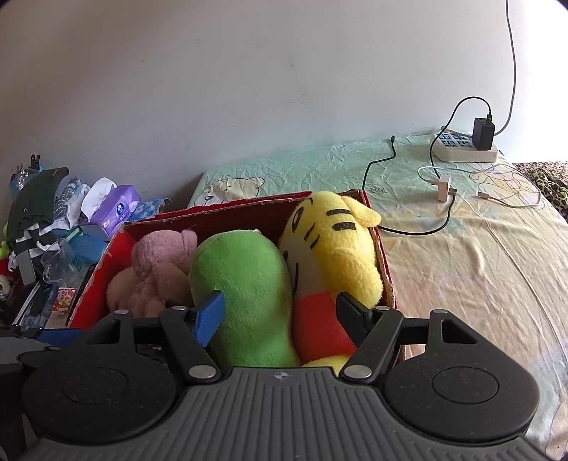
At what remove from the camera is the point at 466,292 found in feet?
0.89

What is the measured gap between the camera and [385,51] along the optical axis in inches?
18.59

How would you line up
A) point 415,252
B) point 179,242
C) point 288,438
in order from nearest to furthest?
point 288,438 → point 179,242 → point 415,252

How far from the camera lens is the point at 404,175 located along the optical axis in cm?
48.1

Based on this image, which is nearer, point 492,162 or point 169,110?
point 492,162

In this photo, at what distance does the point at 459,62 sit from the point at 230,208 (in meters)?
0.68

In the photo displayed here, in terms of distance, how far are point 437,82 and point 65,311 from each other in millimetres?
996

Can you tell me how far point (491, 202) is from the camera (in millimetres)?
372

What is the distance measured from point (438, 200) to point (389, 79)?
12.79 inches

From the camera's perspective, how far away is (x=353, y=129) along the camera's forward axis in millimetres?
609

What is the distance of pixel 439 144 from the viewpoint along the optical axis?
0.49 m

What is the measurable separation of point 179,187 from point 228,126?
230 millimetres

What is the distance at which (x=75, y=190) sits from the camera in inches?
21.30

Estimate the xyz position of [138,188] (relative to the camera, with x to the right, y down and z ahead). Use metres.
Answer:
(-0.426, -0.122, 0.696)

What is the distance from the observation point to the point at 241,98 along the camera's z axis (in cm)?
55.3

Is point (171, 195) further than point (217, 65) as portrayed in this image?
Yes

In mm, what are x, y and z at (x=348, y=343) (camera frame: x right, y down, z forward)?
(42, 73, 156)

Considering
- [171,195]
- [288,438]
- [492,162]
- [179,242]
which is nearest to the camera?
[288,438]

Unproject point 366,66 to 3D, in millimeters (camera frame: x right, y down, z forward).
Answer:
(190, -375, 500)

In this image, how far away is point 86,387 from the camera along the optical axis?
0.04 m

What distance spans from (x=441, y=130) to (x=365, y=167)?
29.2 cm

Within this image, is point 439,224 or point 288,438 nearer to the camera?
point 288,438

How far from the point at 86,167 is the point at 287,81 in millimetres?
638
